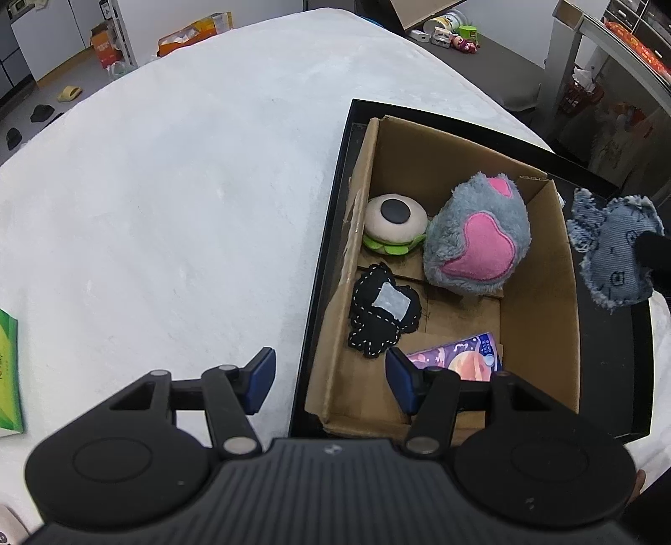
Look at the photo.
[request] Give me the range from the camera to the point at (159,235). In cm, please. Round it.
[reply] 27 centimetres.
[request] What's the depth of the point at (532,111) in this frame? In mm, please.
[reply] 506 millimetres.
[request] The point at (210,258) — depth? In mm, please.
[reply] 261 millimetres.
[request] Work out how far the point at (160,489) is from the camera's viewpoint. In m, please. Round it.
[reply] 0.04 metres.
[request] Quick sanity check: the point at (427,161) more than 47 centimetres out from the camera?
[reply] No.
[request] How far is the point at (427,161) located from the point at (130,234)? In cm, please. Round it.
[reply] 29 centimetres.
